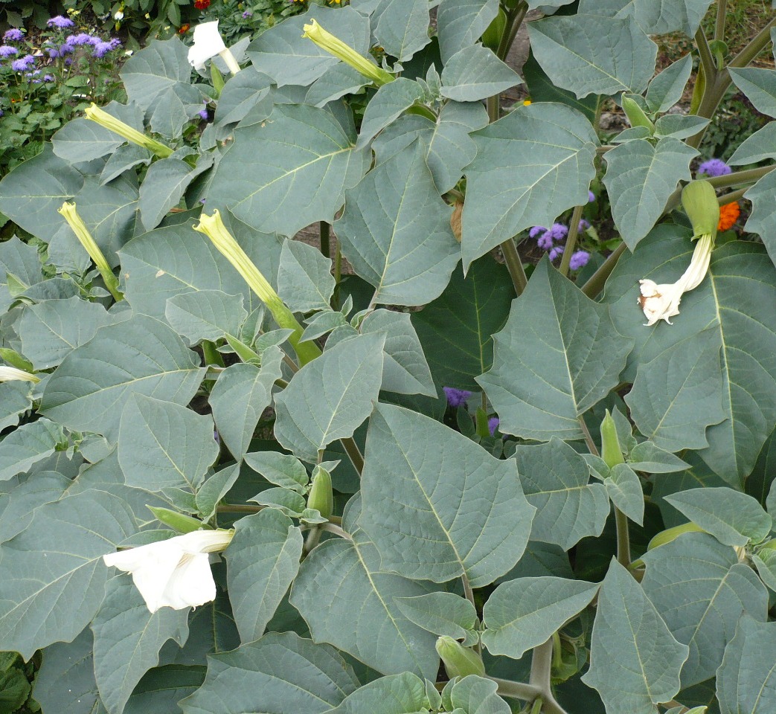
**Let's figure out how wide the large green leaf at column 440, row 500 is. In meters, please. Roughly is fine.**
From the image, the width of the large green leaf at column 440, row 500 is estimated at 0.14 m.

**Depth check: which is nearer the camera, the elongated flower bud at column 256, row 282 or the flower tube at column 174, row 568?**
Looking at the elongated flower bud at column 256, row 282 and the flower tube at column 174, row 568, what sits nearer the lens is the flower tube.

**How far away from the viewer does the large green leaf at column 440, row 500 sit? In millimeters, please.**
The large green leaf at column 440, row 500 has a depth from the camera of 776 mm.

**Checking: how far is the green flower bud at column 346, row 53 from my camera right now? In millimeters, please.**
Measured from the camera, the green flower bud at column 346, row 53 is 925 mm away.

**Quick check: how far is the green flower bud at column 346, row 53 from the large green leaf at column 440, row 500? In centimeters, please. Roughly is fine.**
Going straight from the green flower bud at column 346, row 53 to the large green leaf at column 440, row 500 covers 39 cm.

